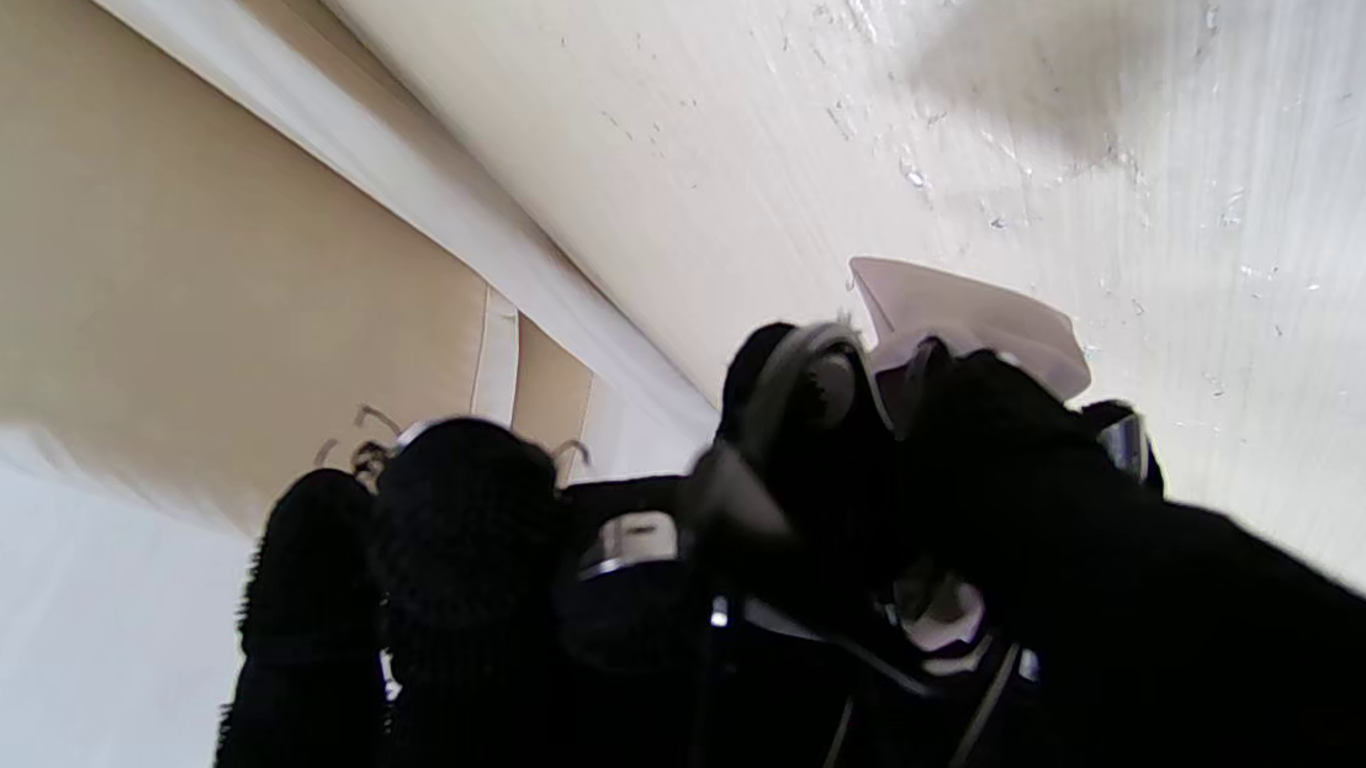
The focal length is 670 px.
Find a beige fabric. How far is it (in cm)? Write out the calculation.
Position in the image: (183, 300)
Endpoints: (121, 492), (224, 96)
Apparent size = sqrt((224 - 121)^2 + (492 - 96)^2) = 409 px
Actual size: about 20.7 cm
Depth = focal length * actual size / apparent size = 670 * 20.7 / 409 = 33.9 cm
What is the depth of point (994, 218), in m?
0.320
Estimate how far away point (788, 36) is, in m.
0.277
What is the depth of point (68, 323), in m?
0.300
